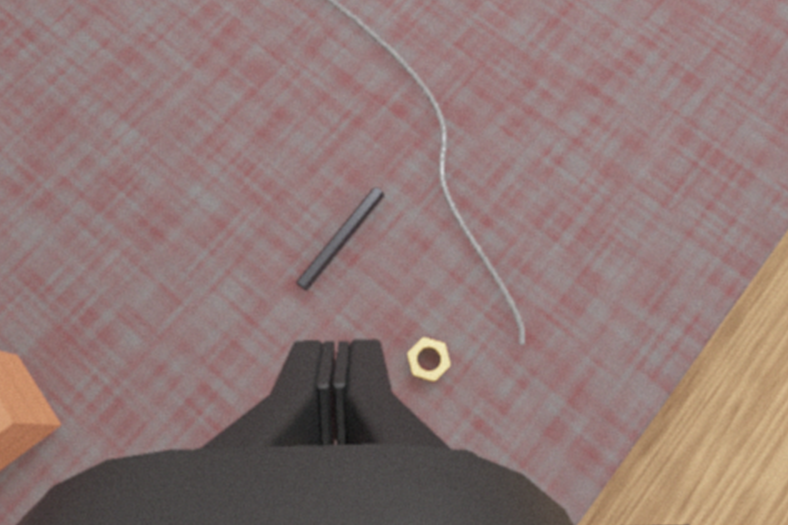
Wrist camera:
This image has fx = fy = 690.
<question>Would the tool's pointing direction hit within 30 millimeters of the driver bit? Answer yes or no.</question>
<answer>No</answer>
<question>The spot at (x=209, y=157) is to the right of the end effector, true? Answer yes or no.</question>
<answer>No</answer>
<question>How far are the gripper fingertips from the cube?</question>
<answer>I estimate 249 millimeters.</answer>
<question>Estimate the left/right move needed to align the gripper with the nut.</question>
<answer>Roughly 37 millimeters right for the nut.</answer>
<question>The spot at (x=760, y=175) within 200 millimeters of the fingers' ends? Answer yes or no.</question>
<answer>No</answer>
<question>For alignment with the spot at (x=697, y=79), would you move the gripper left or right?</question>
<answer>That's right.</answer>
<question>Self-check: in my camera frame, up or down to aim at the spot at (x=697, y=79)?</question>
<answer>It has to go up to point at the spot at (x=697, y=79).</answer>
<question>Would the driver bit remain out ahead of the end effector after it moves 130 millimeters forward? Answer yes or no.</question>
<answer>Yes</answer>
